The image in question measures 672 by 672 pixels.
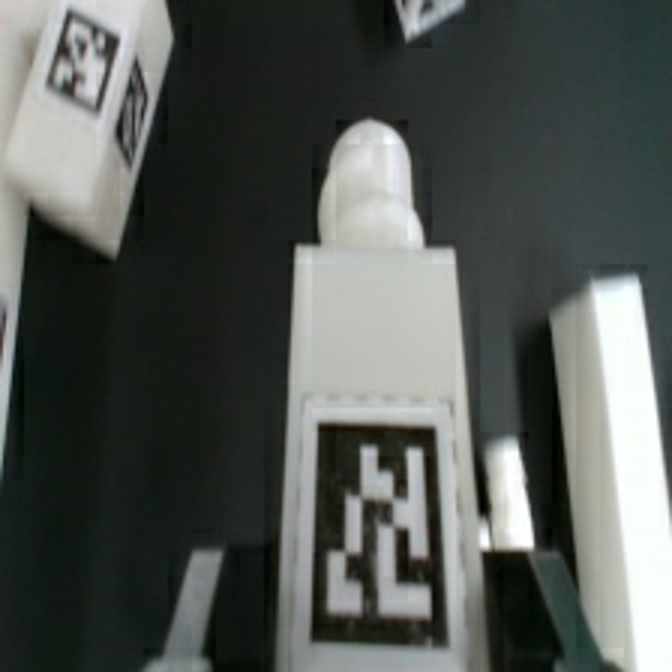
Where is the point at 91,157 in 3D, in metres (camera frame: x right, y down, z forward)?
(-0.088, -0.034, 0.167)

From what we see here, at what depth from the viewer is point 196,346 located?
190mm

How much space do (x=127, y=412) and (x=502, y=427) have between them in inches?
6.03

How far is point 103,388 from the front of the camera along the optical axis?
0.18 metres

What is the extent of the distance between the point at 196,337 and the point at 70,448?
0.168ft

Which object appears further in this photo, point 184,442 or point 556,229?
point 556,229

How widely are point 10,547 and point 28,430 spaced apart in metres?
0.02

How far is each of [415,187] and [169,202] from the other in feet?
0.34

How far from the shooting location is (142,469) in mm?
183

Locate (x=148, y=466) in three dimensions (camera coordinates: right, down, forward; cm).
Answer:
(-7.4, 2.9, 18.3)

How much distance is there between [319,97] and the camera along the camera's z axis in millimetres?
210

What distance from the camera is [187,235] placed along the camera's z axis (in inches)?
7.68

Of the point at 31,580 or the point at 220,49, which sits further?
the point at 220,49

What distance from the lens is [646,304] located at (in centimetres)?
21.8

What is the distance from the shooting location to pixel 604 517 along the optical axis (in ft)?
0.60

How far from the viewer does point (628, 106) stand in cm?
23.0
